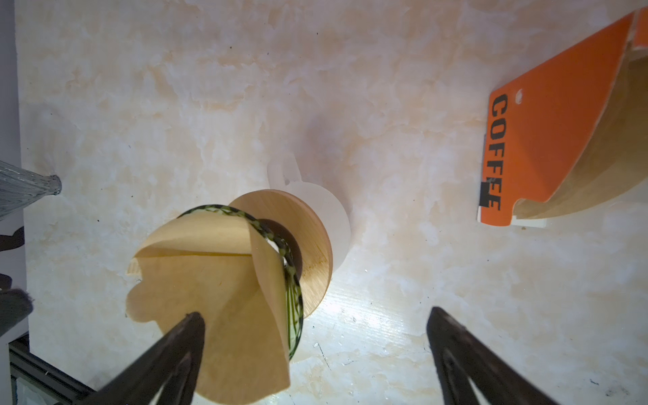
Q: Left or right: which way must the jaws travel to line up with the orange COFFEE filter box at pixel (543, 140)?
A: Right.
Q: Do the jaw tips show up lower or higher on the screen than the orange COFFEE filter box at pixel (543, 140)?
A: Lower.
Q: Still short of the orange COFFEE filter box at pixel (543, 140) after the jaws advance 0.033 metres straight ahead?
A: Yep.
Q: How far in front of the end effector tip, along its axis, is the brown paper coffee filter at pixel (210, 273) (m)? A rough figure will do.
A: 0.05 metres.
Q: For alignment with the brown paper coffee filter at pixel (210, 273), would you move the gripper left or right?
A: Left.
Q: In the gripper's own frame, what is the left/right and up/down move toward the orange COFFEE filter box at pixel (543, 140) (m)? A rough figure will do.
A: Right by 0.14 metres, up by 0.05 metres.
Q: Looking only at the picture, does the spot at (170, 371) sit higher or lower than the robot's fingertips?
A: Lower.
